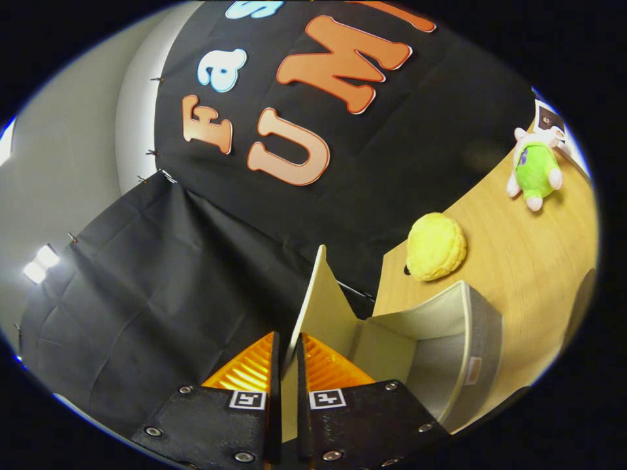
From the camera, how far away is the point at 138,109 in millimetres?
983

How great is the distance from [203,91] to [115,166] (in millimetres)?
2302

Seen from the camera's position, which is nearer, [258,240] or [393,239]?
[393,239]

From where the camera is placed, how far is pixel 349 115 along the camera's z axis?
1.785 feet

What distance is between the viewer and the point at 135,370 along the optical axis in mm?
417

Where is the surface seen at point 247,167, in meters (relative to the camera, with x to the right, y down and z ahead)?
(-0.263, -0.324, 0.814)

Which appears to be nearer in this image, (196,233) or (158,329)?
(158,329)

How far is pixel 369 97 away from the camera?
0.475 meters

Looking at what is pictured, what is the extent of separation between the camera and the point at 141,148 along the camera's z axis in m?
1.329

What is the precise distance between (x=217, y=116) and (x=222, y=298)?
83.6 cm

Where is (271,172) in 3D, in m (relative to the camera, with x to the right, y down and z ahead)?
(-0.159, -0.285, 0.794)

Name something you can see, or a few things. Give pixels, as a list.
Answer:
- wooden table (530, 254)
- grey fabric storage box (469, 339)

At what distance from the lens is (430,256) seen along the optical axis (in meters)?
0.407

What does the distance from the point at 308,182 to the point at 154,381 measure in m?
1.067

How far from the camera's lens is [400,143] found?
55.0 centimetres

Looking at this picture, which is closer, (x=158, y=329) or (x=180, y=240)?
(x=158, y=329)

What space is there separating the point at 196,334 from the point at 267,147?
32.86 inches

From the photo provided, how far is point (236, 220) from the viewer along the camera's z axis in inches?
39.34
